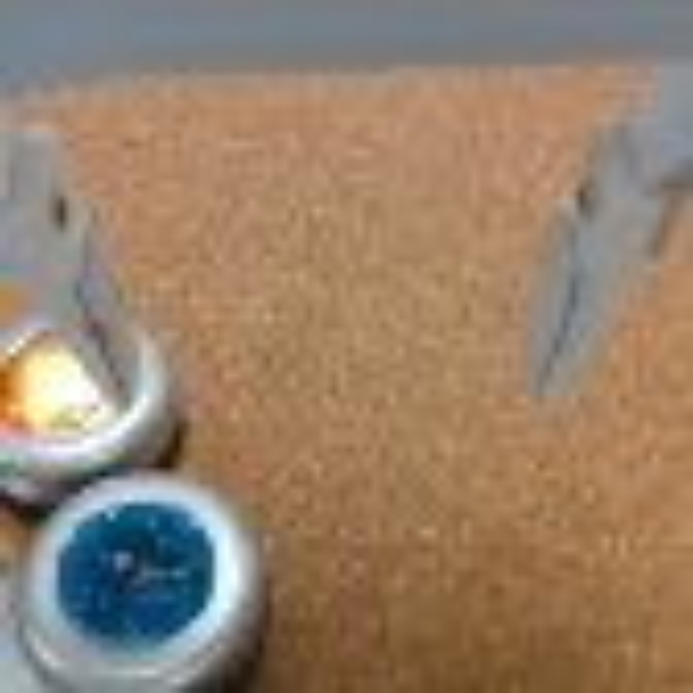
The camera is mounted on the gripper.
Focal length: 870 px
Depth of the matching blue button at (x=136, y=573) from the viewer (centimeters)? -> 23.7 cm
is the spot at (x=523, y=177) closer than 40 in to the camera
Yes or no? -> Yes
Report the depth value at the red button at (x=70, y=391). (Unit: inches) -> 10.9 in
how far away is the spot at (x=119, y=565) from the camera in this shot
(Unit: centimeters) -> 23.8 cm
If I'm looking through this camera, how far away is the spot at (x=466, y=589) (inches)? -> 11.1 in
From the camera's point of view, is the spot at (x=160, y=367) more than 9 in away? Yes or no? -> Yes
